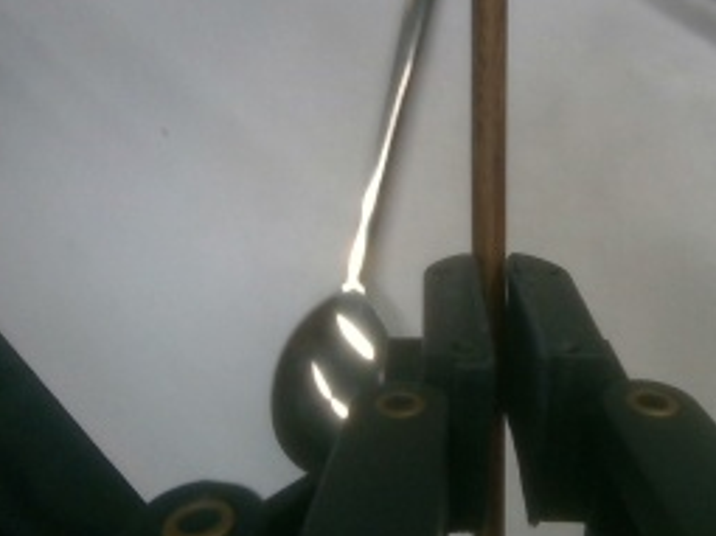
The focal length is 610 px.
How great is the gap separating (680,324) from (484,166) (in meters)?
0.102

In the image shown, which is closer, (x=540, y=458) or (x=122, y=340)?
(x=540, y=458)

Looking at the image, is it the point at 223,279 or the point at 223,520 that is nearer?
the point at 223,520

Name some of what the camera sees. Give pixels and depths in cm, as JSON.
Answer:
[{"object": "metal spoon", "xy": [332, 369], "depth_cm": 17.4}, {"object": "long brown wooden chopstick", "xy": [487, 94], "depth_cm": 8.9}]

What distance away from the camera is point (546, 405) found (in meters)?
0.070

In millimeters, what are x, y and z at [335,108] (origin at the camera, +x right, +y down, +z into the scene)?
(-6, -50, 194)

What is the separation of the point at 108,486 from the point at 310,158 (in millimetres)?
136

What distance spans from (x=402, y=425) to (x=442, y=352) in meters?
0.012

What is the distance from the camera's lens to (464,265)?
0.297 feet

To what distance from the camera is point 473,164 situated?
90mm

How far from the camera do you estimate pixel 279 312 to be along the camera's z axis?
187 mm

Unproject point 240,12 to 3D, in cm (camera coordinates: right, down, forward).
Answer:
(-3.9, -8.5, 20.8)

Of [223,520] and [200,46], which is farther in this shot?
[200,46]

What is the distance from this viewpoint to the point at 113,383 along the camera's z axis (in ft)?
0.645

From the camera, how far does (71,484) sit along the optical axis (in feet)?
0.780

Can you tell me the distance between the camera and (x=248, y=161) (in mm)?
198

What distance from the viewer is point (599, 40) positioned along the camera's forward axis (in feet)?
0.577

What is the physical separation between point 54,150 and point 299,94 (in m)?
0.086
